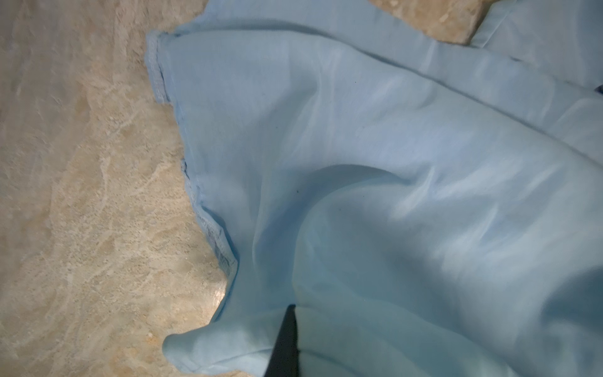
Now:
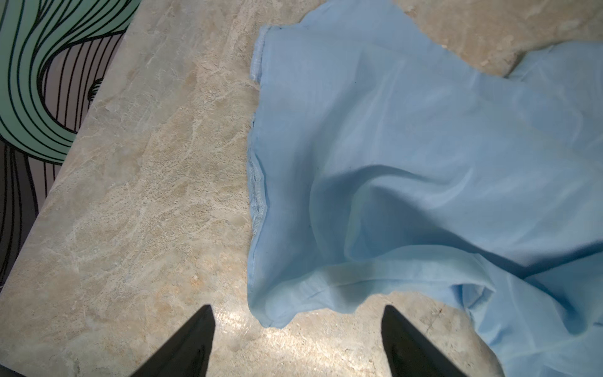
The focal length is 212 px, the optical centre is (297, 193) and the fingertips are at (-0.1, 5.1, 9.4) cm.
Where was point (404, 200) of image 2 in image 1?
[370, 211]
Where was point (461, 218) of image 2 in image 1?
[434, 223]
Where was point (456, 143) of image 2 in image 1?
[412, 142]
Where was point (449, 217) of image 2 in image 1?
[421, 224]
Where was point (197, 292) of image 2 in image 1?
[156, 349]
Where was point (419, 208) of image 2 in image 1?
[389, 219]
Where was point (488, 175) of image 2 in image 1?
[454, 171]
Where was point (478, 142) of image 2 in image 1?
[437, 137]
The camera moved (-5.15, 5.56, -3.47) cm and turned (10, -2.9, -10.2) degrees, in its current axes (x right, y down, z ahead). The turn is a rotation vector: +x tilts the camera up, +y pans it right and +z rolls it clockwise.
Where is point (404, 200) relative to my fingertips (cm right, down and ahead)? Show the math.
In image 1: (370, 211)
Lens distortion: small
With the camera's turn undone = (370, 211) rotated by (-10, 2.9, 10.2) degrees = (377, 264)
Parallax in y = 264 - 200 = 64 px
Pixels from centre = 264 - 193 = 71 px
Depth = (focal length · move down - pixels from centre · move ahead) / parallax = (212 · 5.56 - 71 · (-3.47)) / 64 = (1178.72 - (-246.37)) / 64 = 1425.09 / 64 = 22.3 cm
Right of the camera = (x - centre x) · depth / focal length = (404 - 297) · 22.3 / 212 = 11.3 cm
Down from the camera = (y - centre y) · depth / focal length = (200 - 193) · 22.3 / 212 = 0.7 cm
Offset = (right, down, depth) - fingertips = (11.3, 0.7, 22.3) - (-0.1, 5.1, 9.4) = (11.4, -4.4, 12.9) cm
Between the fingers? no
